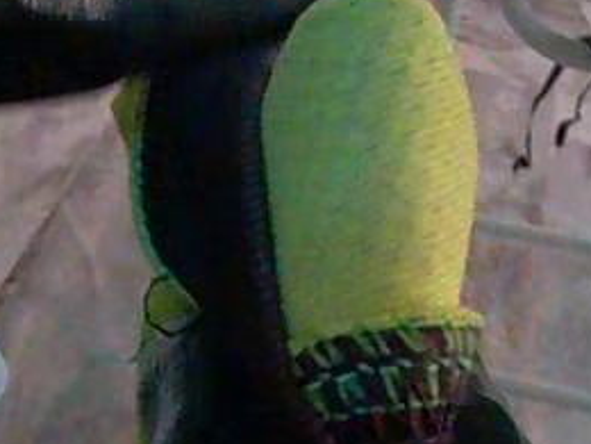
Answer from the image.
Tell me the distance from the viewpoint to pixel (323, 3). Use cm. Answer in JSON. Answer: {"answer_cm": 7.7}
the depth at pixel (251, 78), in cm? Answer in JSON. Answer: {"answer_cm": 7.3}
Which object, pixel (521, 372) or pixel (369, 376), has more distance to the camera? Answer in JSON. Answer: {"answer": "pixel (521, 372)"}
Give me the depth of pixel (319, 436). Use cm. Answer in JSON. Answer: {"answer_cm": 6.0}
Distance between pixel (251, 78) and pixel (323, 3) please
Use cm. Answer in JSON. Answer: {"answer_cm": 1.0}
Please give distance of pixel (319, 436) from pixel (521, 372). Use cm. Answer in JSON. Answer: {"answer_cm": 104.5}
Need to know the nearer one: pixel (23, 322) or pixel (373, 212). Answer in JSON. Answer: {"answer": "pixel (373, 212)"}
how far away is pixel (23, 322) from pixel (369, 376)
Use cm. Answer in JSON. Answer: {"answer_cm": 103.8}
